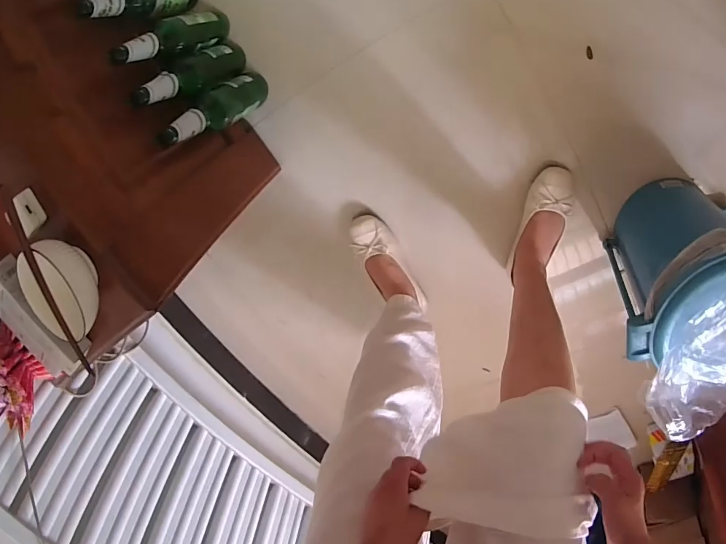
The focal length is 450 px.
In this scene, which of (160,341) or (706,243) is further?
(160,341)

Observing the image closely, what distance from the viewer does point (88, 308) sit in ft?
1.44

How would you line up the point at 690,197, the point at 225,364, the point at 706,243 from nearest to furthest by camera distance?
the point at 706,243
the point at 690,197
the point at 225,364

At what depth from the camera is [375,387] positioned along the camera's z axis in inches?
27.09

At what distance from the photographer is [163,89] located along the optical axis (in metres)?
0.56

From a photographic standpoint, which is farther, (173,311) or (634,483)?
(173,311)

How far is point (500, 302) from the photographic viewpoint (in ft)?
2.99

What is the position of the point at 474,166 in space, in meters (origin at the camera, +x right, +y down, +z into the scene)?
(0.193, -0.188, 0.760)

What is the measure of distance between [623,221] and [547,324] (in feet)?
0.95

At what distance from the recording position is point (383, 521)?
0.42 metres

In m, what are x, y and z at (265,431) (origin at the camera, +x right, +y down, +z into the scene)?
(-0.274, 0.424, 1.138)

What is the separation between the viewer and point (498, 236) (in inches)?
32.39

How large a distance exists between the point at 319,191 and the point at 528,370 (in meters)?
0.52

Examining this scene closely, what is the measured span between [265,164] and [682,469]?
1.35 m

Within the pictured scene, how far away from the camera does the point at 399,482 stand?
451 mm

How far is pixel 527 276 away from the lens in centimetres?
72.0

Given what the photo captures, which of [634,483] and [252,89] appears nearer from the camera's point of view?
[634,483]

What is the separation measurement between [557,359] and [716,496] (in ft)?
2.14

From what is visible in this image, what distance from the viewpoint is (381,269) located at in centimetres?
85.8

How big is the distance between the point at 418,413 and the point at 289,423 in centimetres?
66.4

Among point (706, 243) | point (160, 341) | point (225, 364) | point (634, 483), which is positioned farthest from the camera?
point (225, 364)

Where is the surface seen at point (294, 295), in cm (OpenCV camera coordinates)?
(-18.2, 6.2, 118.7)

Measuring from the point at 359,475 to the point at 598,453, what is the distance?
0.31 m
